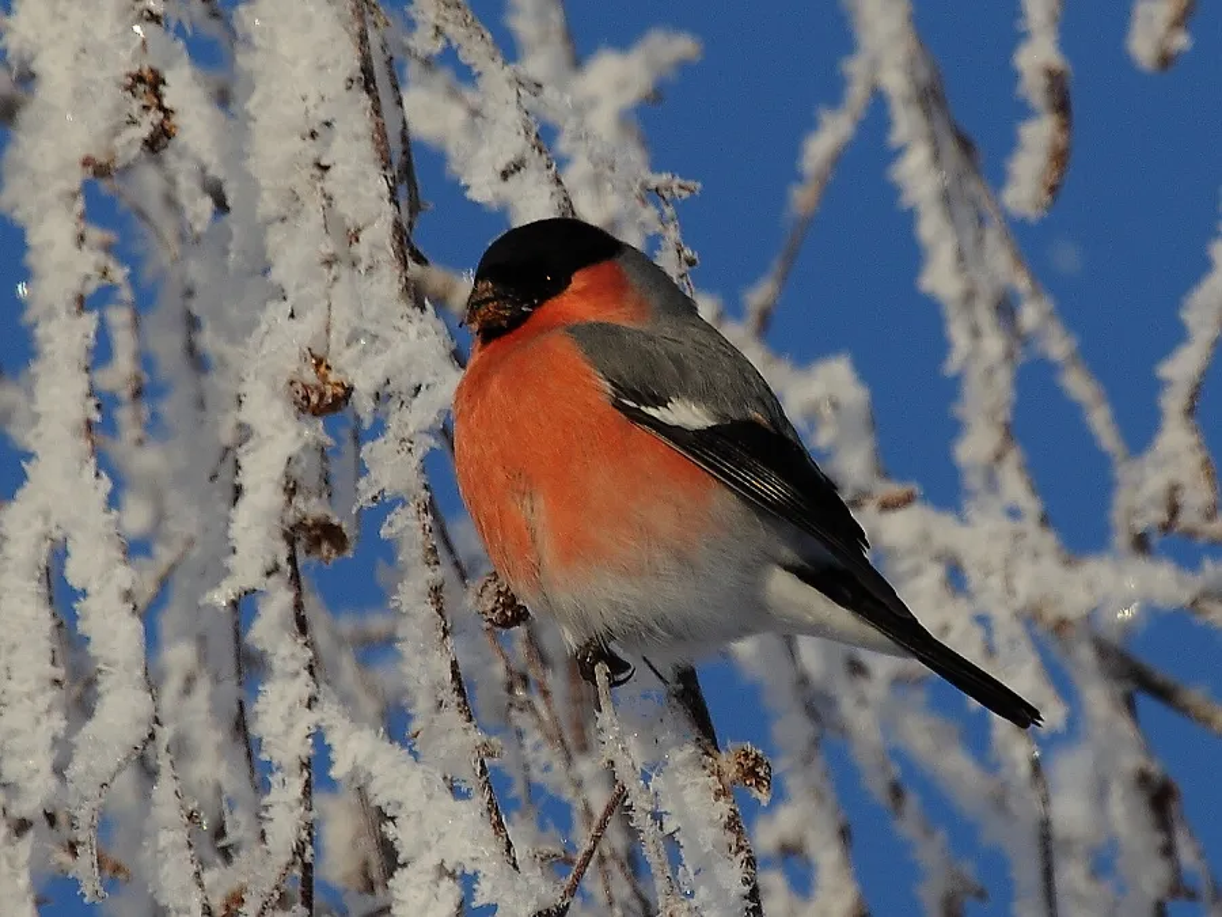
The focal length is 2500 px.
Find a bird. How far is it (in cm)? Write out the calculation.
Position in the image: (653, 470)
Edge pixels: (470, 295), (1024, 727)
Size in the image = √((1024 − 470)² + (727 − 295)²) = 703 px
Actual size ≈ 16.1 cm
Depth = focal length × actual size / size in the image = 2500 × 16.1 / 703 = 57.3 cm
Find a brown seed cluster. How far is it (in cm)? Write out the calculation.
Position in the image: (152, 105)
Edge pixels: (141, 67), (164, 147)
Size in the image = √((164 − 141)² + (147 − 67)²) = 83 px
Actual size ≈ 1.5 cm
Depth = focal length × actual size / size in the image = 2500 × 1.5 / 83 = 45.2 cm
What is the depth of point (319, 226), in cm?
43.9
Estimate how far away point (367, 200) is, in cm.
44.2
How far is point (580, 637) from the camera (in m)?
0.566
